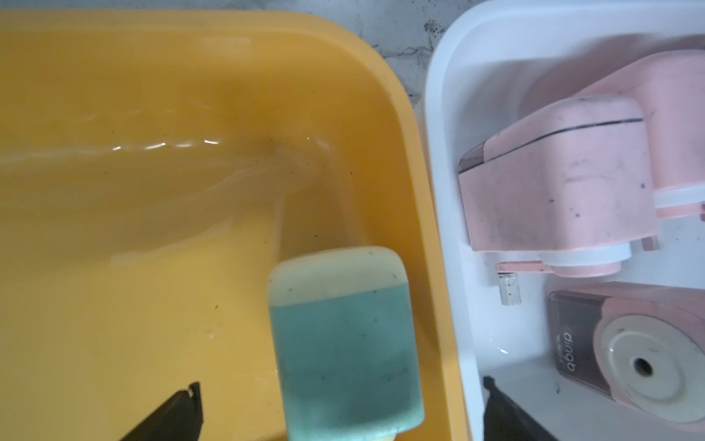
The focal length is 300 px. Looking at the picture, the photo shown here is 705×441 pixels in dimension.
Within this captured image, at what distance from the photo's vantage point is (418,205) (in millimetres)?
119

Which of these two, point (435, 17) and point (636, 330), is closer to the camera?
point (636, 330)

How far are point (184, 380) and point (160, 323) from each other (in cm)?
3.2

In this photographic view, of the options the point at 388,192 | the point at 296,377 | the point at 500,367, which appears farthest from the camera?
the point at 500,367

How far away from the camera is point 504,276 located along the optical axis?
0.661 ft

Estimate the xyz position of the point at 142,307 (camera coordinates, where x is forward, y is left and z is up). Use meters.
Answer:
(0.151, 0.113, -0.044)

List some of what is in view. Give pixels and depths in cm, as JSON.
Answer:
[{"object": "label", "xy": [568, 353], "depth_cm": 19.6}]

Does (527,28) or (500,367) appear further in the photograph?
(500,367)

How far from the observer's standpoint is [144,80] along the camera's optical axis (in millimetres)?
124

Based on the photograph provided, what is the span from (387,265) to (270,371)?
0.346ft

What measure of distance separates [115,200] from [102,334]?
6.7 cm

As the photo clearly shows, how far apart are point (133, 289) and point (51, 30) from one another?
0.360 ft

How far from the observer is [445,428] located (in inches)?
4.50

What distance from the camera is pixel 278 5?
7.40 inches

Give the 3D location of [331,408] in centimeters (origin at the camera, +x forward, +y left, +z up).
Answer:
(9.9, 0.7, -6.1)

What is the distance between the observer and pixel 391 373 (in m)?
0.104

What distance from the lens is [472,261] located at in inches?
7.76

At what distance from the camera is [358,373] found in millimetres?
101
